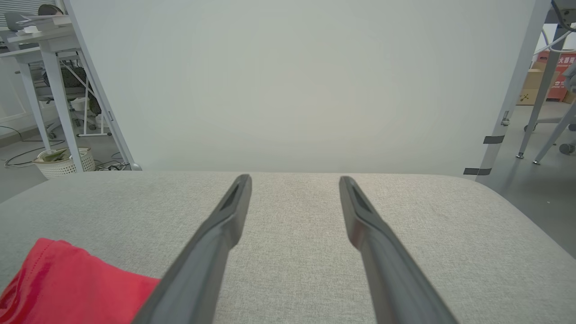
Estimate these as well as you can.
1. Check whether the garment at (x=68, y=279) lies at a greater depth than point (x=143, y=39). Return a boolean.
False
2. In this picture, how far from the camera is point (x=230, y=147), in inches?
Around 29in
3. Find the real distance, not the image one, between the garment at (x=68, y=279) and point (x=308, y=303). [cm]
Around 25cm
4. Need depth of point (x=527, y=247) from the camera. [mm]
Around 276mm
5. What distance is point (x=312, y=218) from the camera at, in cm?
Around 34cm
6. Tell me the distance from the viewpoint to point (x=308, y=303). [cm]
Around 23cm
